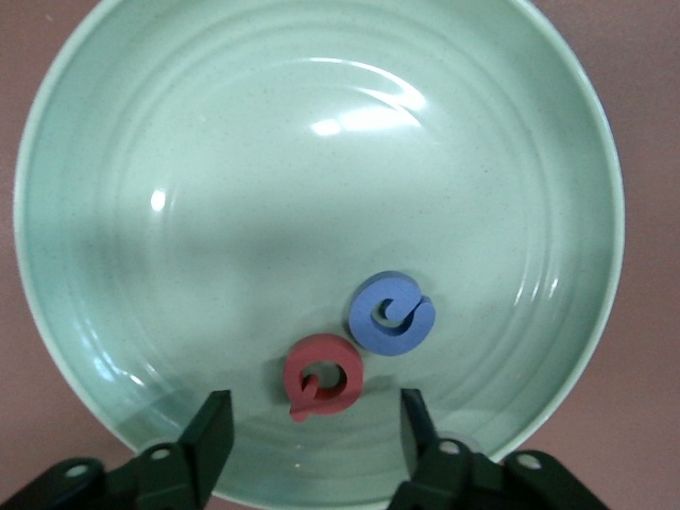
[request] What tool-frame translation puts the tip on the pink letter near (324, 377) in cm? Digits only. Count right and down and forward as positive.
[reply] (+0.4, -1.0, +0.5)
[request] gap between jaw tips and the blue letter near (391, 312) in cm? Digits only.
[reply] 5.0
